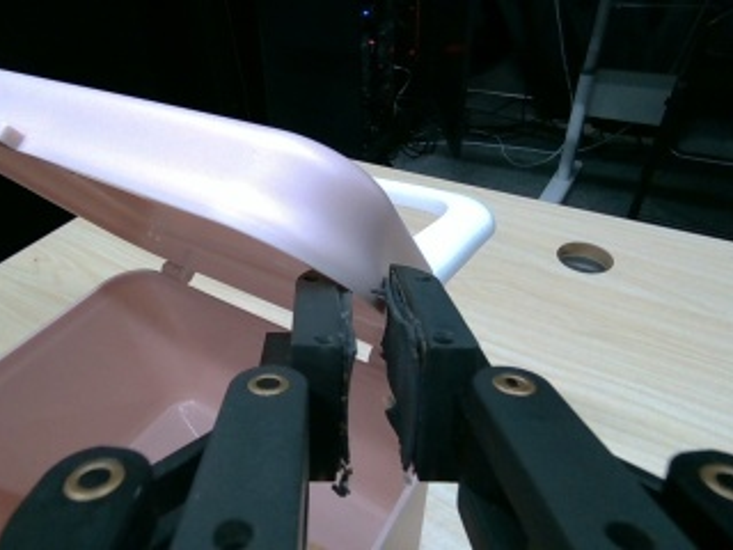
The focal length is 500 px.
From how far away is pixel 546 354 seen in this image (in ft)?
1.341

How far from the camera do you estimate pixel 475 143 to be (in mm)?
2091

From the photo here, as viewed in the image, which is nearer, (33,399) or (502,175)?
(33,399)

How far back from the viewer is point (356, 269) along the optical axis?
0.317 feet

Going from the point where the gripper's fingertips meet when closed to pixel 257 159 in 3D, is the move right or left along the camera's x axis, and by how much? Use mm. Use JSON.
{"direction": "left", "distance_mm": 18}

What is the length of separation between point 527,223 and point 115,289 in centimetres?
41.9

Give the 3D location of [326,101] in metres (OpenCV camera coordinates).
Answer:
(-0.132, -0.556, 1.593)

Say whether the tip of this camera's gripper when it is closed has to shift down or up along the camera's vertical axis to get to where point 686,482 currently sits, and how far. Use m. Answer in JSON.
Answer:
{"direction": "down", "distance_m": 0.017}

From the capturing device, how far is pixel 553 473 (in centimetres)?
5.6

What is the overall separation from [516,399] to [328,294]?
0.039m

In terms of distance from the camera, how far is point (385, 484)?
11.70 inches

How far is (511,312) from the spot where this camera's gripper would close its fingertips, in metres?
0.355

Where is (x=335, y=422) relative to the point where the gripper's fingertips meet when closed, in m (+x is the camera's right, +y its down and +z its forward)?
(-0.003, 0.017, -0.035)

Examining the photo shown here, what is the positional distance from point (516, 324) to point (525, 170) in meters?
1.590

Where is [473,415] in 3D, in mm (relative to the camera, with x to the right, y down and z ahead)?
(14, 19, 70)

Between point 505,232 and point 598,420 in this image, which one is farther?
point 505,232

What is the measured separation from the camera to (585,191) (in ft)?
5.822

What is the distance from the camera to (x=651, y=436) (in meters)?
0.351

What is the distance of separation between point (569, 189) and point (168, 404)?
1680mm

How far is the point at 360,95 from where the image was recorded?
158.1 centimetres

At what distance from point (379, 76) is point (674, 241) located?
5.337 feet

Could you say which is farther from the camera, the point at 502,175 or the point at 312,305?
the point at 502,175

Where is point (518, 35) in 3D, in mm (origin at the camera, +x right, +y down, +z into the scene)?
(578, -917, 1958)

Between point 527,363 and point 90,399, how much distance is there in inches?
12.45

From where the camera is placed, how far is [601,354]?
0.407 m

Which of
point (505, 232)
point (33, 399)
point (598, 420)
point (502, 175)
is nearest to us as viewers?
point (33, 399)

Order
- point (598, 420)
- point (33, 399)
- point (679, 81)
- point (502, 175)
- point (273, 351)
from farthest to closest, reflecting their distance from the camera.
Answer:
point (502, 175) > point (679, 81) > point (598, 420) > point (33, 399) > point (273, 351)
